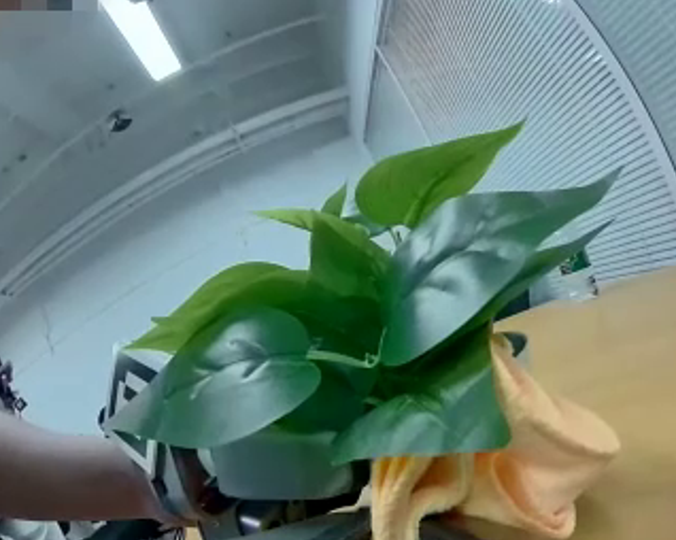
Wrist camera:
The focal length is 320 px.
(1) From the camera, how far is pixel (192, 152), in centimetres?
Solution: ~262.0 centimetres
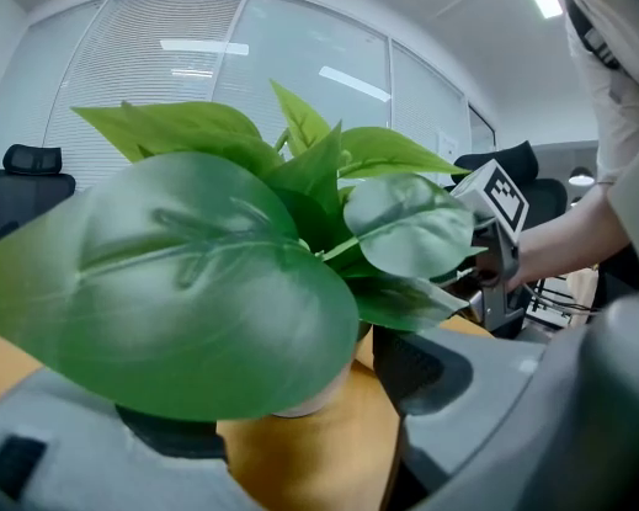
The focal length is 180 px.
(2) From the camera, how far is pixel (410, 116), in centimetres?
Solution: ~107.6 centimetres
